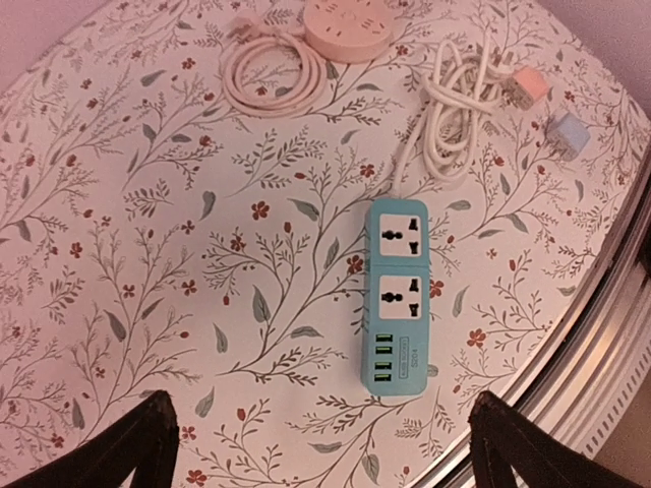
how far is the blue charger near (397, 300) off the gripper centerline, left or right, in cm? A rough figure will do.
Right by 6 cm
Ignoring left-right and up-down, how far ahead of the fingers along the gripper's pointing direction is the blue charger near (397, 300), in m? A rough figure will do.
Approx. 0.16 m
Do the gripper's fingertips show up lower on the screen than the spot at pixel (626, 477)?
No
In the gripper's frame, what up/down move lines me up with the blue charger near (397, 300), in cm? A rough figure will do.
Down by 7 cm
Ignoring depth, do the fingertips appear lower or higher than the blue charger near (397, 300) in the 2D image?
Lower
